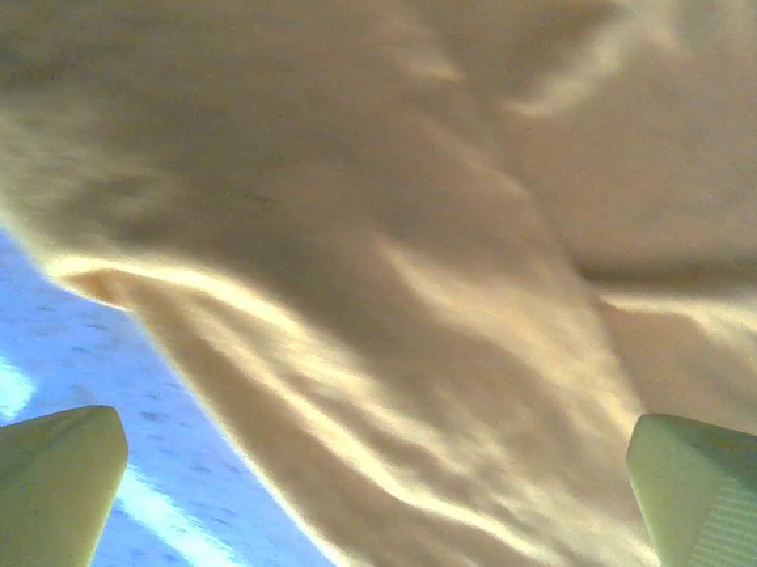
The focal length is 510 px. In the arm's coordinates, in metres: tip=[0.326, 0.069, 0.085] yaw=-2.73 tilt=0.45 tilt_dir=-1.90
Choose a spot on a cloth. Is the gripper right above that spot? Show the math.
Cloth: pixel (407, 201)
Going straight down, the gripper lands at: (303, 325)
Offset right in the image ≈ 0.036 m
Offset up in the image ≈ 0.040 m
Image right, in the arm's axes = (cos(yaw), sin(yaw)) = (cos(-2.73), sin(-2.73)) = (-0.916, -0.400)
Image up, in the arm's axes = (-sin(yaw), cos(yaw)) = (0.400, -0.916)
Move = offset right * image right + offset up * image up = 0.036 * (-0.916, -0.400) + 0.040 * (0.400, -0.916) = (-0.017, -0.051) m
Goal = tip + move = (0.326, 0.069) + (-0.017, -0.051) = (0.309, 0.018) m
Distance to move = sqrt((-0.017)^2 + (-0.051)^2) = 0.054 m
Lined up (within 0.02 m)? 0.054 >= 0.02, so no
